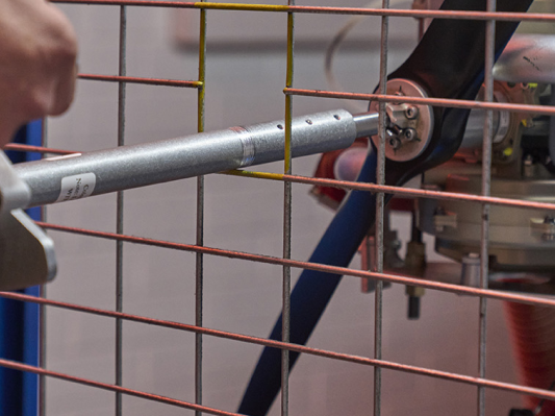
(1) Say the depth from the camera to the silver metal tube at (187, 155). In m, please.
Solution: approx. 0.988 m
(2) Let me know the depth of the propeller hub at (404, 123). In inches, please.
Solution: approx. 44.3 in
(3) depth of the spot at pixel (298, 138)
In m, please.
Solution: approx. 1.060 m
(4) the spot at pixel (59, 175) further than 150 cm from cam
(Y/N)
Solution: N
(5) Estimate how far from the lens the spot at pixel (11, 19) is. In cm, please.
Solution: approx. 71.2 cm
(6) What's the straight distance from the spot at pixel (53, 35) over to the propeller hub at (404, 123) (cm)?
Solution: approx. 47.1 cm
